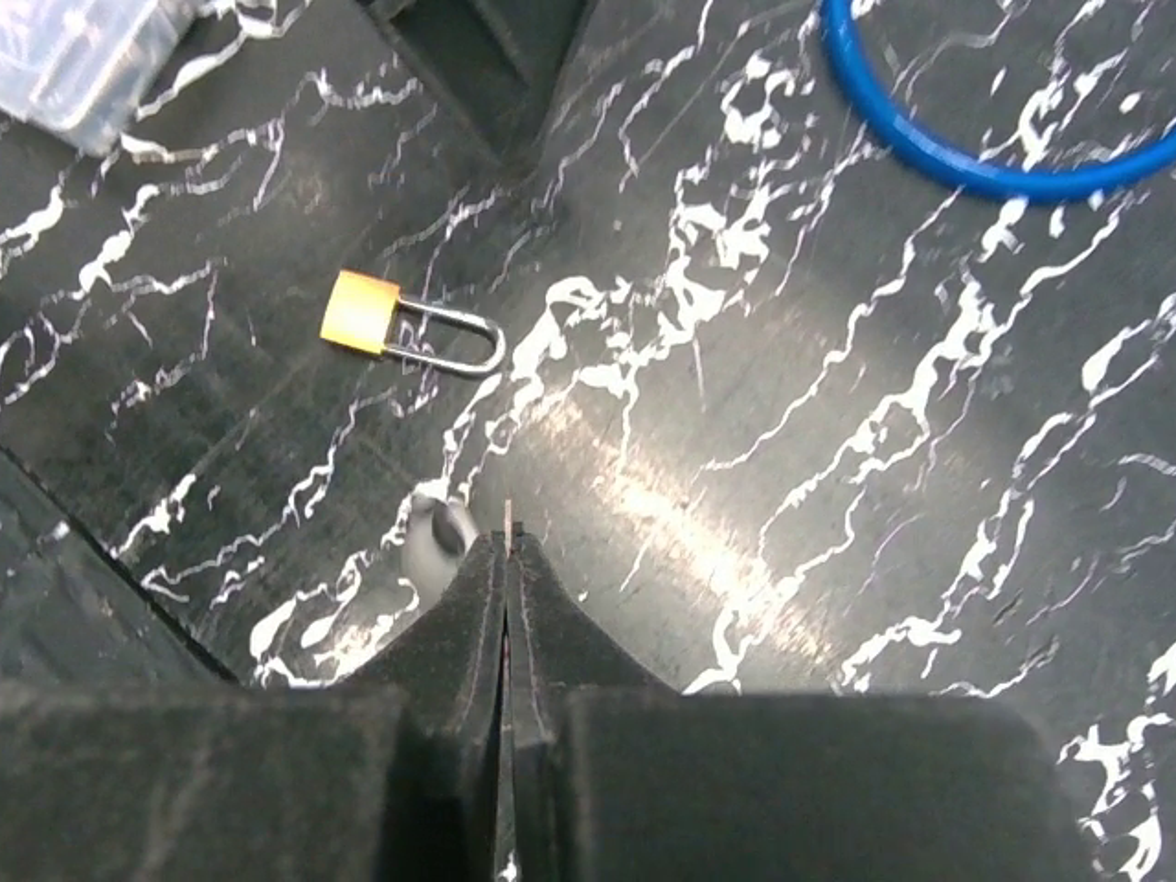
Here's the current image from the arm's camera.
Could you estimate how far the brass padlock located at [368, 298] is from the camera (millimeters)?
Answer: Maybe 332mm.
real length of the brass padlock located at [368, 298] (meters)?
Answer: My estimate is 0.08m.
